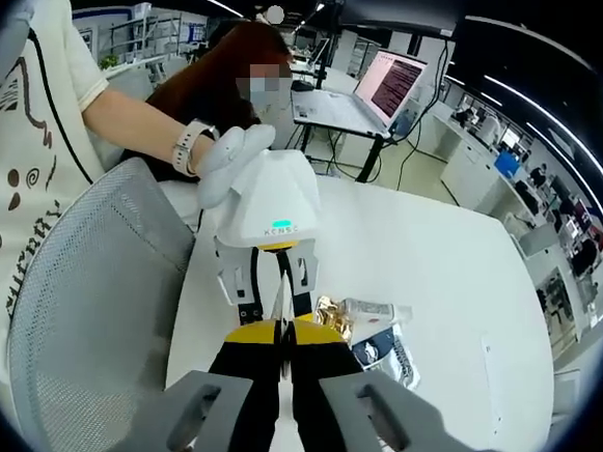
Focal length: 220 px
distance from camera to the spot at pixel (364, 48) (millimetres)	3685
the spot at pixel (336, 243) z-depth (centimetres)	40.4
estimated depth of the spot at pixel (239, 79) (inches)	18.6
